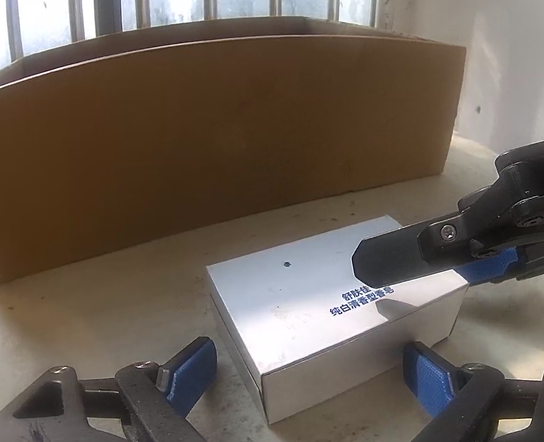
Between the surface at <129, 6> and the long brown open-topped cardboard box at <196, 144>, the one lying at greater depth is the surface at <129, 6>.
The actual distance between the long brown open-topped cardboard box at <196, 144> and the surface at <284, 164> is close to 2.4 in.
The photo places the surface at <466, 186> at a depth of 11.9 in.
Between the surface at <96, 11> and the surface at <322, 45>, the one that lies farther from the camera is the surface at <96, 11>.
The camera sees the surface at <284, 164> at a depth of 9.8 in.
